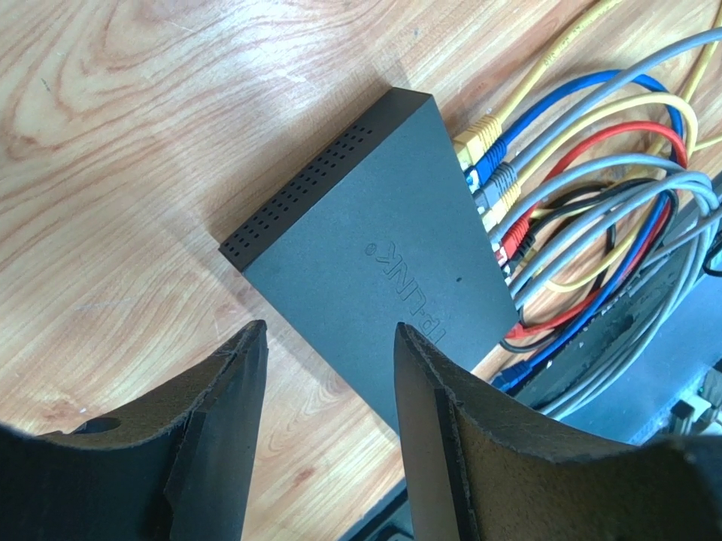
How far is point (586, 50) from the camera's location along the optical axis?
0.871ft

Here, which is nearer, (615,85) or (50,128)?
(50,128)

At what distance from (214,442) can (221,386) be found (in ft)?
0.043

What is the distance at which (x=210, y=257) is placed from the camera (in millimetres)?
197

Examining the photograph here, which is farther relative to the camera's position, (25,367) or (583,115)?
(583,115)

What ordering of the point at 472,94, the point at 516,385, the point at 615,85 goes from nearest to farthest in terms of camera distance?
the point at 472,94
the point at 615,85
the point at 516,385

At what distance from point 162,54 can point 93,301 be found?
0.093 metres

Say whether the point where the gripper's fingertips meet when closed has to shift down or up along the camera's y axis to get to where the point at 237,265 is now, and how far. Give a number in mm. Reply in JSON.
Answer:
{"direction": "up", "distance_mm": 22}

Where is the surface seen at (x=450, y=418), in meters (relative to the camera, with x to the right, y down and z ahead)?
(0.015, 0.025, 0.083)

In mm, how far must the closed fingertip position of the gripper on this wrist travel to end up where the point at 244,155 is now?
81

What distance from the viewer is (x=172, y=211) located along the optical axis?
0.178 m

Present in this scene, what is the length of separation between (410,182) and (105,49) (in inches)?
4.66

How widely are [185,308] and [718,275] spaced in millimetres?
593

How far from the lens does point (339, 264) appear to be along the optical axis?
0.654 feet

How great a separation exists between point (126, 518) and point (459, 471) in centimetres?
4.6

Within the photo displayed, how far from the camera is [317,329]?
206mm

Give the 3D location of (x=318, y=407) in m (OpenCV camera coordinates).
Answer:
(-0.026, 0.083, 0.293)

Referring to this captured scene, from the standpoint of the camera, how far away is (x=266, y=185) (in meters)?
0.195

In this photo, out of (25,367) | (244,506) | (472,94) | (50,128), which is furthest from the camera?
(472,94)

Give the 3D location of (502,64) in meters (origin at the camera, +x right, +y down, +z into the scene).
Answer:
(0.066, -0.098, 0.236)

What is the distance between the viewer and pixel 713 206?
407 mm

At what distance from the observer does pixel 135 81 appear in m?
0.149

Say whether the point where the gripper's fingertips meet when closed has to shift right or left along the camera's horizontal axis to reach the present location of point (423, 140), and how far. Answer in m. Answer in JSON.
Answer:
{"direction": "right", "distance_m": 0.034}

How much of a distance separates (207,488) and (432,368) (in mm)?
52

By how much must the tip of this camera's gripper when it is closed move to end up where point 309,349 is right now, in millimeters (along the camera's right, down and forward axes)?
(-19, 22, 113)

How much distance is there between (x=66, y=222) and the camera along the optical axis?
0.158 meters

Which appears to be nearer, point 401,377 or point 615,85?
point 401,377
